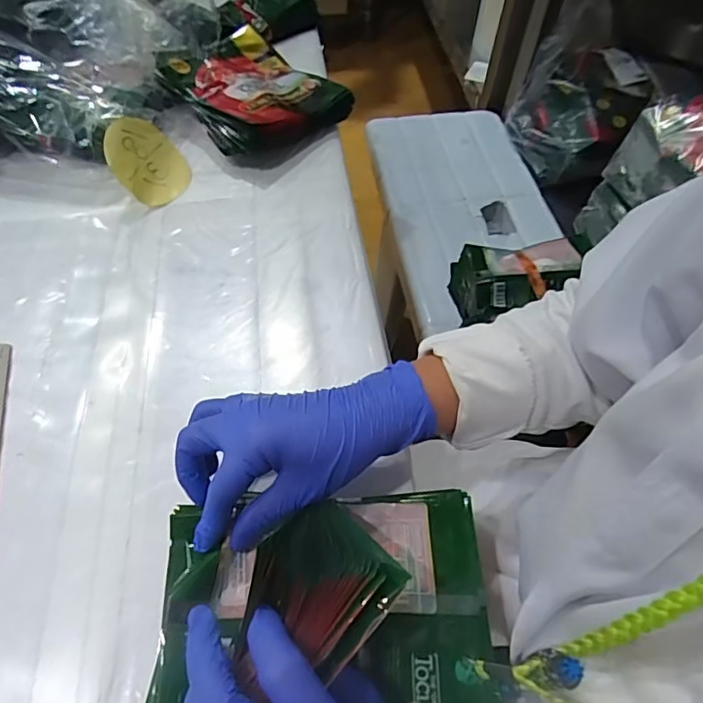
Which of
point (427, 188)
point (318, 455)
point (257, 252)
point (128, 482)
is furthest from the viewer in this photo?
point (427, 188)

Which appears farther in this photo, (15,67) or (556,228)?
(556,228)

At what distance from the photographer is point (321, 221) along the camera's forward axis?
538mm

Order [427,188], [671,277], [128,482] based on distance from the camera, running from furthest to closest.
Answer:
[427,188] → [128,482] → [671,277]

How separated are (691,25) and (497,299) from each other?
1.004 meters

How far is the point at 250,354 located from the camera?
0.435 meters

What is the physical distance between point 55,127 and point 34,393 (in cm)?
29.7

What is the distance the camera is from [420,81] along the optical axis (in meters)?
2.159

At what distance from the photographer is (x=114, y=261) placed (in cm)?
49.9

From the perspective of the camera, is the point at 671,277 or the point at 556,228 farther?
the point at 556,228

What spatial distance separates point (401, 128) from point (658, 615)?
105.1cm

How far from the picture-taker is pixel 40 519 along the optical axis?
346mm

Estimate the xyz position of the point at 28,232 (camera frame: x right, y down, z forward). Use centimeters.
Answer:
(-34.7, -12.7, 52.1)

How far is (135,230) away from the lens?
0.519 metres

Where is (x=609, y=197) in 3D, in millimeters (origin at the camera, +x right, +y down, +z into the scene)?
(383, -233, 836)

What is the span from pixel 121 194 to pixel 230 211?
0.411 ft

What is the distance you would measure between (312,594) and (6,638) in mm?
231

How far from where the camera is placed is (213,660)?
0.214 meters

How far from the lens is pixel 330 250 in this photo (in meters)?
0.508

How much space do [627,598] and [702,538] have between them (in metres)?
0.036

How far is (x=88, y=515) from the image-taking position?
1.149ft

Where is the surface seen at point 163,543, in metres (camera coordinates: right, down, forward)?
(-0.133, 0.133, 0.343)

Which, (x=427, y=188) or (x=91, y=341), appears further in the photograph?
(x=427, y=188)
